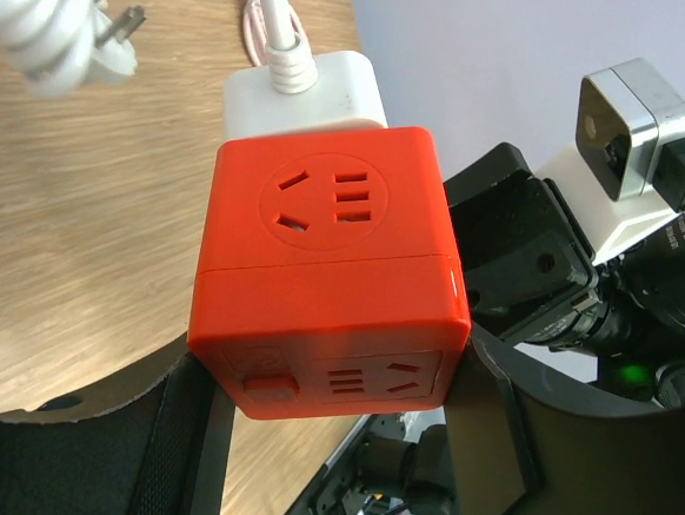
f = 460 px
Q1. Can you measure point (441,494) to the socket seen at (331,271)? (Unit: cm)
A1. It comes to 43.4 centimetres.

Q2. Can you measure point (5,231) to point (118,488)? (Unit: cm)
A2. It comes to 26.6 centimetres.

Q3. Can you measure point (458,209) to point (530,288)? (Unit: cm)
A3. It comes to 5.9 centimetres.

Q4. Can you measure point (210,104) to point (578,255)? (Unit: cm)
A4. It comes to 33.4 centimetres.

Q5. Of the two, point (210,104) and the socket seen at (331,271), which one is farther back?
A5. That would be point (210,104).

Q6. Depth-wise, point (441,494) or point (578,255): which comes first?
A6. Point (578,255) is the nearer one.

Q7. Could you estimate how far point (530,288) is from the camera? (Unit: cm)
A7. Roughly 18.0 centimetres from the viewpoint.

Q8. Which is the closer of the two, point (458,209) or point (118,488)?
A8. I'd say point (118,488).

